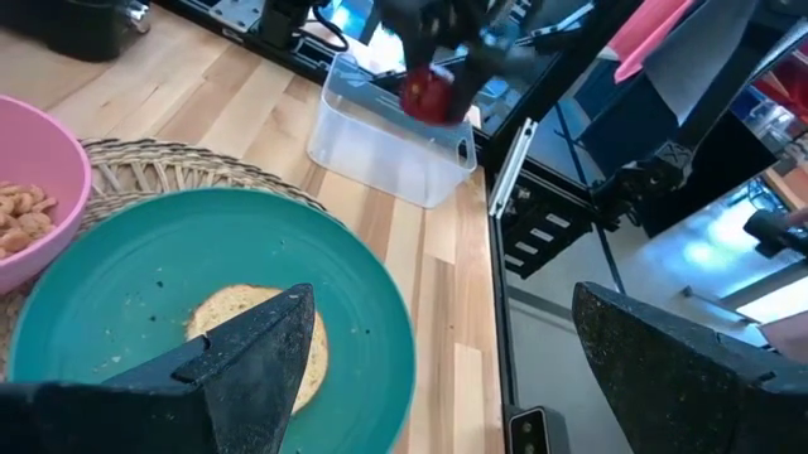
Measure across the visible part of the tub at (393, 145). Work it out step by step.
Real size ≈ 18.6 cm
Opposite edges: (320, 102), (461, 181)
Apparent size = √((461 − 320)² + (181 − 102)²) = 162 px
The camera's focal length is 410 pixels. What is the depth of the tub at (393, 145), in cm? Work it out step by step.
Depth = focal length × real size / apparent size = 410 × 18.6 / 162 = 47.1 cm
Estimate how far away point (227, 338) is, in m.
0.07
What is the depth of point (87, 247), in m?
0.26
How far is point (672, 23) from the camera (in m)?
3.03
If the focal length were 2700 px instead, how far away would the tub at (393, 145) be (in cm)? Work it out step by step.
Depth = focal length × real size / apparent size = 2700 × 18.6 / 162 = 310.0 cm
